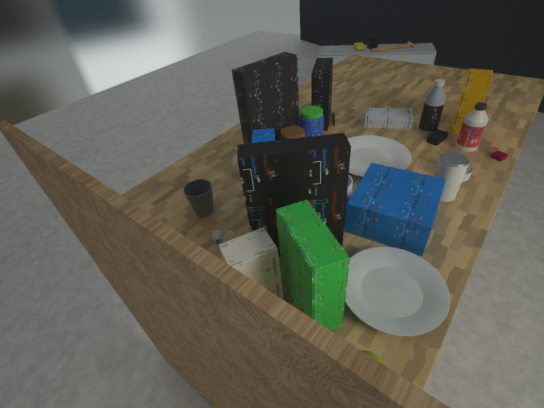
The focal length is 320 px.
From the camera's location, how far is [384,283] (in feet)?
2.219

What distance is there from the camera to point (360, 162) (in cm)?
101.7

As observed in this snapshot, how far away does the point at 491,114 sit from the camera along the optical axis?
1184mm

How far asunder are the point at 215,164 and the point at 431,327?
79.4 centimetres

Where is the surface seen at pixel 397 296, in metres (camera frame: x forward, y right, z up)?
(0.652, 0.258, -0.190)

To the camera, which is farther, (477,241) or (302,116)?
(302,116)

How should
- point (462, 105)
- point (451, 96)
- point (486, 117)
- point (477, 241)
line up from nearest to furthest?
point (477, 241)
point (486, 117)
point (462, 105)
point (451, 96)

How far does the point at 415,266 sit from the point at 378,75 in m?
1.193

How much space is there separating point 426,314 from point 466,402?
1018mm

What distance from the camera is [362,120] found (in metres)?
1.239

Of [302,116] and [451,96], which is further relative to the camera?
[451,96]

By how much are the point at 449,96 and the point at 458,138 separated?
402 millimetres

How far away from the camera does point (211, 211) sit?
89.4cm

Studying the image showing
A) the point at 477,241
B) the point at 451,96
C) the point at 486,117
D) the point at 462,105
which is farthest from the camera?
the point at 451,96

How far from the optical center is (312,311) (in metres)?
0.543

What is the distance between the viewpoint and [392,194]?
754mm

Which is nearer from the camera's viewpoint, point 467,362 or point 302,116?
point 302,116

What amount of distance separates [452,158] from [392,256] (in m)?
0.303

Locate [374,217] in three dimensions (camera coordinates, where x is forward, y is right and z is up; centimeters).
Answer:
(72.5, 23.4, -3.0)

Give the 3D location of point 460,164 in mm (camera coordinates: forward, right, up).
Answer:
(773, 459, 97)

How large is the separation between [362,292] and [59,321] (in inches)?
69.89

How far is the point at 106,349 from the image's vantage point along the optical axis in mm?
1582

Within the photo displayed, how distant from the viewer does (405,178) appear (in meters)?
0.794
